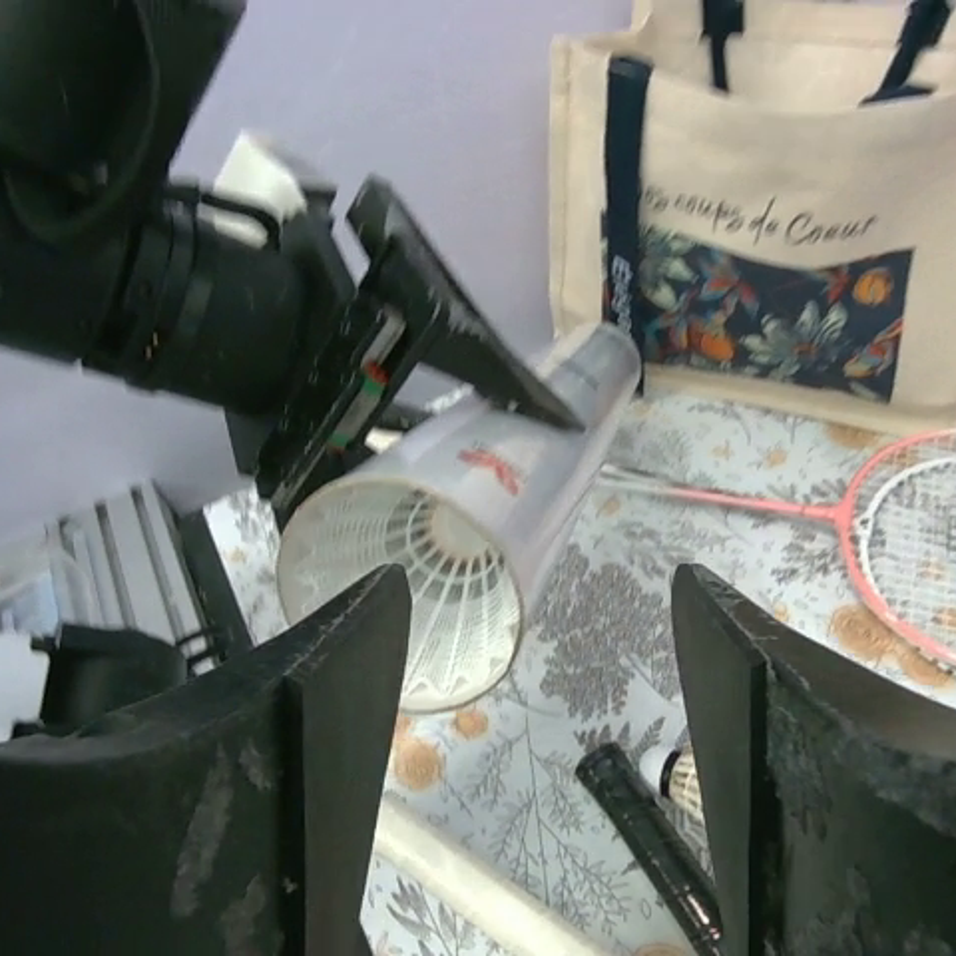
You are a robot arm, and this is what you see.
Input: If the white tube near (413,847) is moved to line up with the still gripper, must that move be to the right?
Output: yes
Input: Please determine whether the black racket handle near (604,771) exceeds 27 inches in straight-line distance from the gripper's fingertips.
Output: no
